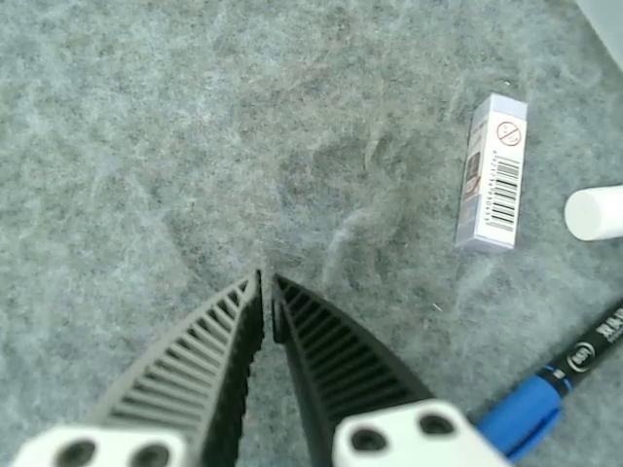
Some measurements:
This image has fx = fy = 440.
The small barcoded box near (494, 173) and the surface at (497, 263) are 3.3 cm apart.
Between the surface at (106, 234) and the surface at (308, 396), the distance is 9.4 cm.
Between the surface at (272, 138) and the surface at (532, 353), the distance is 12.1 cm.
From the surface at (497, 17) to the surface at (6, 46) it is 19.7 cm.
